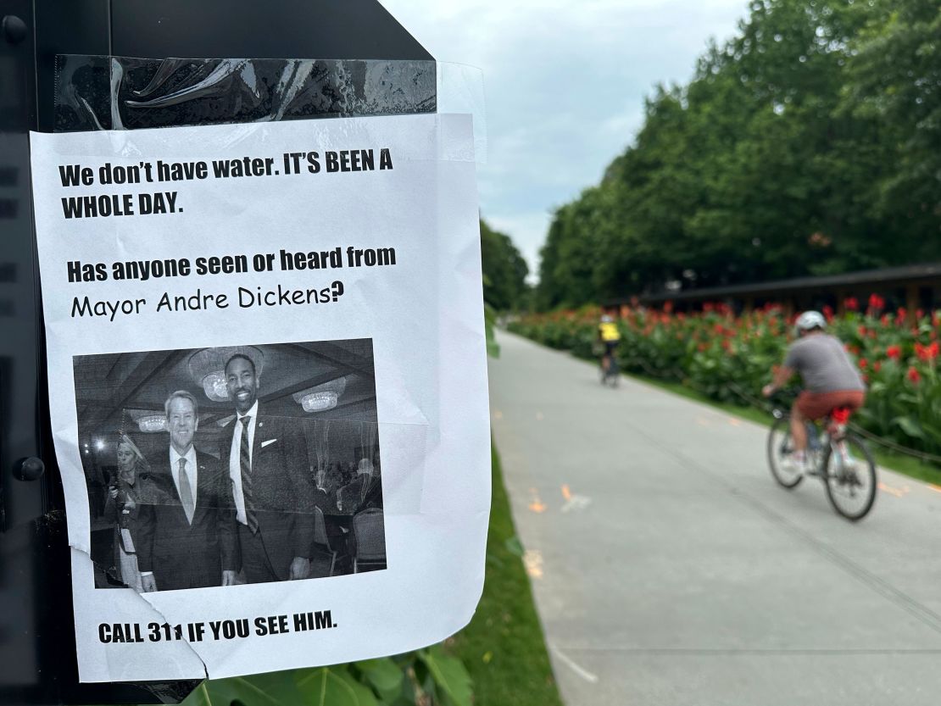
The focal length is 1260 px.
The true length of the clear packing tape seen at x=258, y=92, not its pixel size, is 209 mm.
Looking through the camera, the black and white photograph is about 625 mm away.
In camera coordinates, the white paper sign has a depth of 623 mm.
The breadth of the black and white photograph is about 147 mm.
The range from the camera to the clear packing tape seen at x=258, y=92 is 626 mm.
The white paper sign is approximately 215 mm in width.
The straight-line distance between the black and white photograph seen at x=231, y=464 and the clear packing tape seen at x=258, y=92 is 185 mm.
